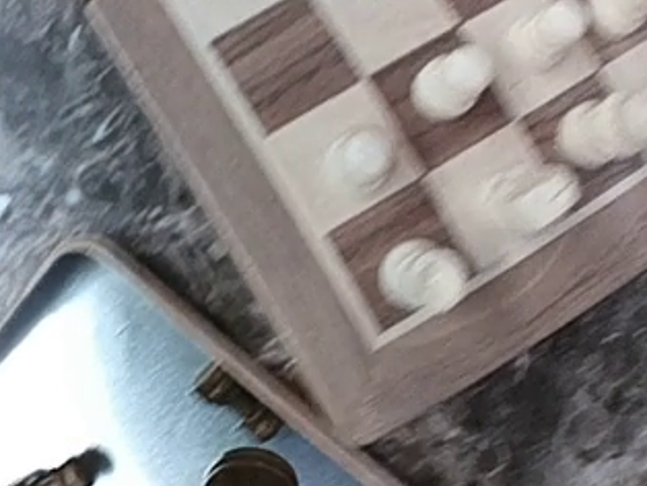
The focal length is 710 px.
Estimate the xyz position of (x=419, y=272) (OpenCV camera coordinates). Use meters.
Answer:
(0.021, 0.006, 0.154)

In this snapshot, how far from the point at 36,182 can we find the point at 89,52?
4.3 cm

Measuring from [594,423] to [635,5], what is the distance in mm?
128

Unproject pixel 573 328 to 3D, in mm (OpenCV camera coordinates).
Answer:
(80, 27, 214)

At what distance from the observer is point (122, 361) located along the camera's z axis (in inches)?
8.01

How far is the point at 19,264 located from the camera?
0.664 feet

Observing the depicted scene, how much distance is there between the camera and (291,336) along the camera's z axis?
0.183 meters

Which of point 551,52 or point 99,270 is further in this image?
point 99,270

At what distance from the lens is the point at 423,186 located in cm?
18.4

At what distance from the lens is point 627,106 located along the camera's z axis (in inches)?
6.00

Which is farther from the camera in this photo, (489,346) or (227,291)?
(227,291)

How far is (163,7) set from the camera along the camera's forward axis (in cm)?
17.9

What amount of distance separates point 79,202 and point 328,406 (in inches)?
3.75

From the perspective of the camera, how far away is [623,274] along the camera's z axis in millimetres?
189

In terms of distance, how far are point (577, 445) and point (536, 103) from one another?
4.31 inches

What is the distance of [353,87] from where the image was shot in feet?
0.599

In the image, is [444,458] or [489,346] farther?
[444,458]

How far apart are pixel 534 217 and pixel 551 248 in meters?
0.041

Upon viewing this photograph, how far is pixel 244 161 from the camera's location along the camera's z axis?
7.13 inches

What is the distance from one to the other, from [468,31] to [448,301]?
77 mm

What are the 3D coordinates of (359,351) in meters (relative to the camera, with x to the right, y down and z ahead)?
(0.010, 0.028, 0.184)
